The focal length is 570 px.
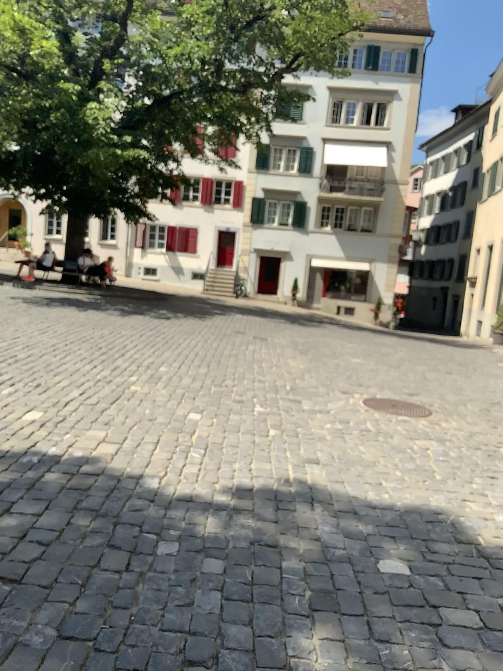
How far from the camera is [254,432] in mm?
4898

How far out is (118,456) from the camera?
405 centimetres

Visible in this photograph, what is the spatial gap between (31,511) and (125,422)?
1698mm

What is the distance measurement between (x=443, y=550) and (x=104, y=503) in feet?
6.42

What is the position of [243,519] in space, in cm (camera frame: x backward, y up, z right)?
(-333, -109, -5)

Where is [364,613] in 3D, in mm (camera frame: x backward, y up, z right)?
(-2555, -1263, 504)

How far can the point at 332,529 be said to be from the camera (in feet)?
10.9

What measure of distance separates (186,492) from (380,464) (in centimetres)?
167

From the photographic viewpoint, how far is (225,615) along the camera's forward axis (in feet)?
7.93

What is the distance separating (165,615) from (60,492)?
129 cm

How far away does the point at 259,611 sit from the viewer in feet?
8.13

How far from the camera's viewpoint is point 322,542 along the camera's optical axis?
3152 mm

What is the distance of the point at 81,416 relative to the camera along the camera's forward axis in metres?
4.76

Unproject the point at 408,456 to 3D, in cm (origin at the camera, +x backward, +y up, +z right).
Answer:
(-470, -102, 130)

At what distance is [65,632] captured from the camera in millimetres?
2207

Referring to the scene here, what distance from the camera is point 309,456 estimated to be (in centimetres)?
447
